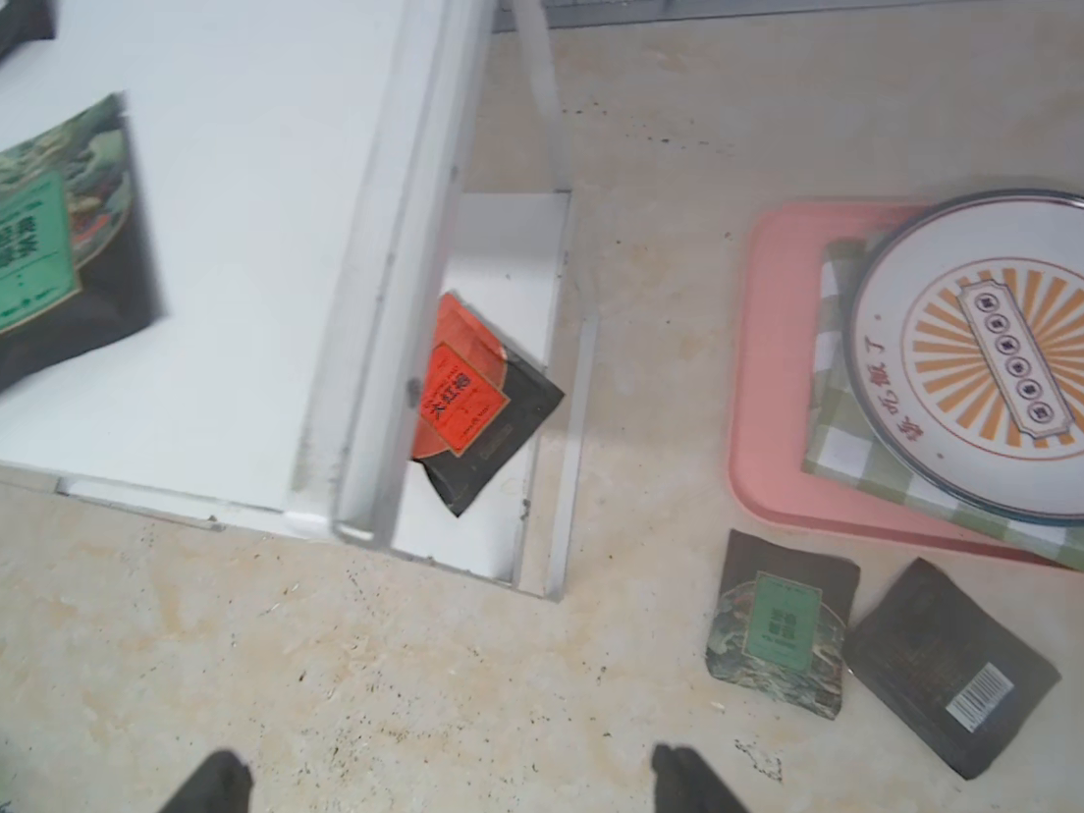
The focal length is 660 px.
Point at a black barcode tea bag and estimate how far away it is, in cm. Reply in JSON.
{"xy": [955, 675], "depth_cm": 37.7}
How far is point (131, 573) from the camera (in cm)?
56.0
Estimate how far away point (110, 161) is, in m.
0.214
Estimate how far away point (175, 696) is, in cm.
51.6
